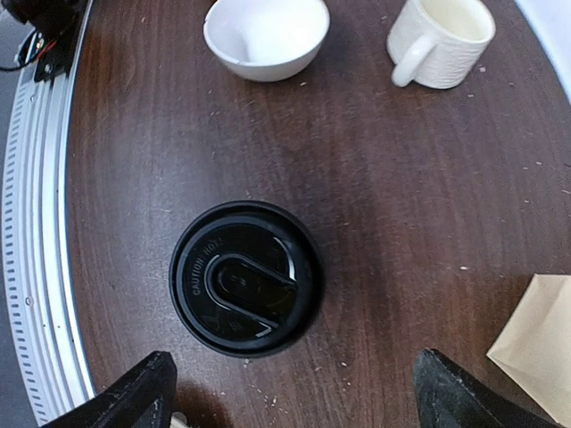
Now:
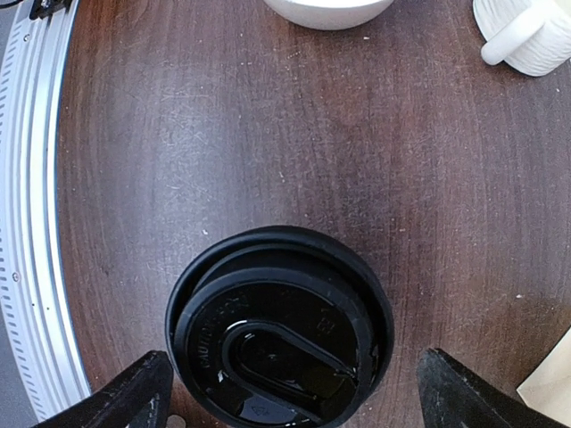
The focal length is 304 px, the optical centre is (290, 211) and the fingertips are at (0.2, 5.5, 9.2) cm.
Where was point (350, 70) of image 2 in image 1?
[292, 110]
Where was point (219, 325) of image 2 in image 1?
[205, 261]
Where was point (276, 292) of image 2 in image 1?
[239, 232]
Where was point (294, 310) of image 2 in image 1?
[251, 243]
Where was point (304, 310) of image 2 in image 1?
[257, 242]
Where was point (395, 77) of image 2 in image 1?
[328, 109]
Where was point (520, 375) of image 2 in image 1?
[485, 340]
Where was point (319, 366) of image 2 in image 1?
[274, 285]
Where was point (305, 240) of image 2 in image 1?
[258, 205]
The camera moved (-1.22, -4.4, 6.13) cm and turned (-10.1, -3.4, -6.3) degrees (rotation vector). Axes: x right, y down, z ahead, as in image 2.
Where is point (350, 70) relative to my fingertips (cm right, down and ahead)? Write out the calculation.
Same point in image 1: (292, 110)
Lens distortion: too large to triangulate
Depth ≈ 20.8 cm
Right of the camera ≈ 4.5 cm
Down from the camera ≈ -10.6 cm
Offset = (right, down, depth) − fingertips = (4.5, -10.6, 20.8) − (0.2, 5.5, 9.2) = (4.3, -16.1, 11.6) cm
Between the fingers? no
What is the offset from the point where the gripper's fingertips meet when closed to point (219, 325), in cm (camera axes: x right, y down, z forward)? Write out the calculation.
Same point in image 1: (205, 261)
Lens distortion: small
Corrected for the turn = (205, 261) rotated by (10.1, 3.4, 6.3) degrees = (223, 198)
Parallax in y = 198 − 325 = -127 px
Pixels from centre = 198 − 211 = -13 px
Depth = (focal length × move down − pixels from centre × move ahead) / parallax = (304 × (-4.4) − (-13) × 6.13) / (-127) = (-1337.6 − (-79.69)) / (-127) = -1257.91 / (-127) = 9.9 cm
Right of the camera ≈ -2.5 cm
Down from the camera ≈ 4.0 cm
Offset = (right, down, depth) − fingertips = (-2.5, 4.0, 9.9) − (0.2, 5.5, 9.2) = (-2.7, -1.5, 0.7) cm
Between the fingers? maybe
